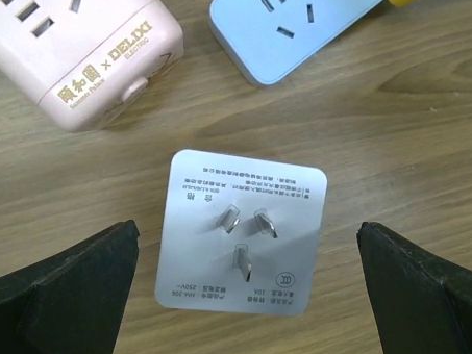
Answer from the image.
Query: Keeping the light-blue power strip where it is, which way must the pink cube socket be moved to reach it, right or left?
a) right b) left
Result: a) right
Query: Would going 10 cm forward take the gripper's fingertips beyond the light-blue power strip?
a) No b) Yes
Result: b) Yes
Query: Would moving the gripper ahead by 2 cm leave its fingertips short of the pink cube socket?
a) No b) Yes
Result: b) Yes
